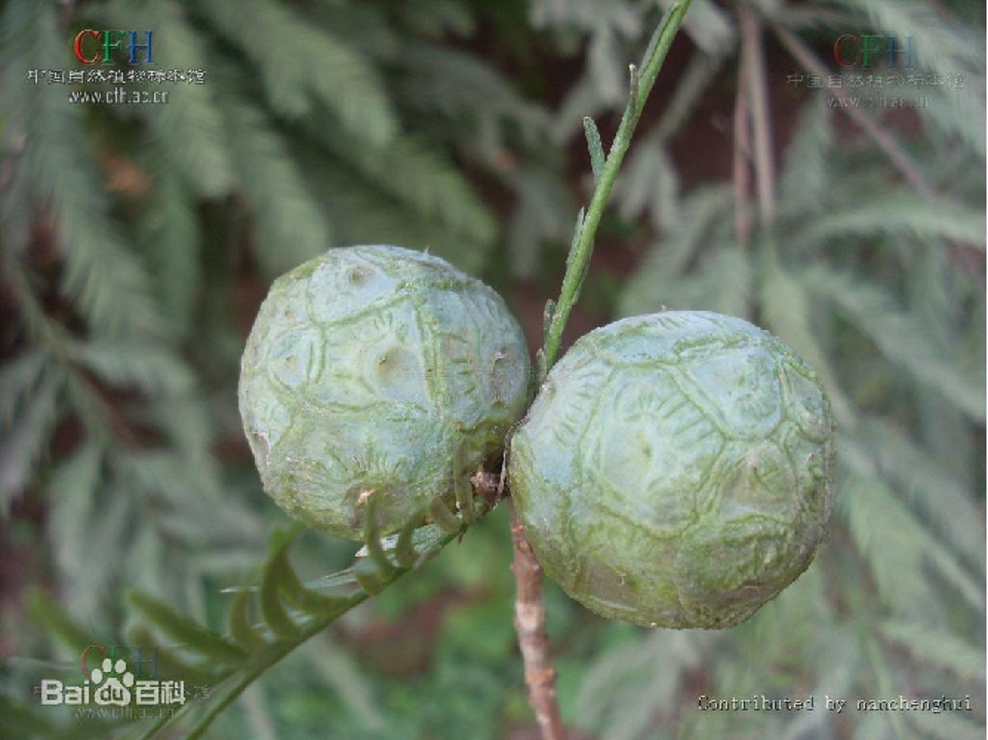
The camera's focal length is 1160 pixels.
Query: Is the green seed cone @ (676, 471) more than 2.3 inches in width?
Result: no
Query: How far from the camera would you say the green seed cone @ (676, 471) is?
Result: about 3.2 inches
